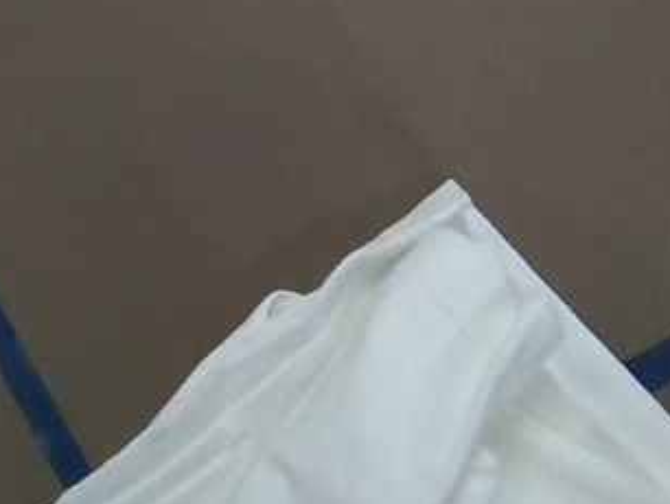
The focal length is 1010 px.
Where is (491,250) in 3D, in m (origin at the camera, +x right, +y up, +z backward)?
(0.039, 0.001, -0.265)

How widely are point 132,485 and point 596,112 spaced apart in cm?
15.5

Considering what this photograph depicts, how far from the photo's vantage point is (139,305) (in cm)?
27.8

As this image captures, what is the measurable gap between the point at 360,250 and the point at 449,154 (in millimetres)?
35

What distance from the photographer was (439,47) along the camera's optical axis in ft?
0.898

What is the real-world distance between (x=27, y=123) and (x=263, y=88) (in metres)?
0.069

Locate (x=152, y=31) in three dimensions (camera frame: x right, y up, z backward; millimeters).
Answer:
(-51, 62, -280)

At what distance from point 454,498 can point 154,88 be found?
13.2 cm

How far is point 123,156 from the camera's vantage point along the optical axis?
0.279m

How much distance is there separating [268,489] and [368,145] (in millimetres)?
93

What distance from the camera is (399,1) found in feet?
0.902

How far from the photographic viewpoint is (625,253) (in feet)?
0.884

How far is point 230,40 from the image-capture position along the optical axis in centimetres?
27.8

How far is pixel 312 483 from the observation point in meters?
0.252

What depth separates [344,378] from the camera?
0.844ft

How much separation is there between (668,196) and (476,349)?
2.49 inches

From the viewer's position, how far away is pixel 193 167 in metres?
0.278

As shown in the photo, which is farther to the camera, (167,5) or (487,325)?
(167,5)

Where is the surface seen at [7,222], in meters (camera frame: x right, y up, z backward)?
(-0.093, 0.008, -0.281)
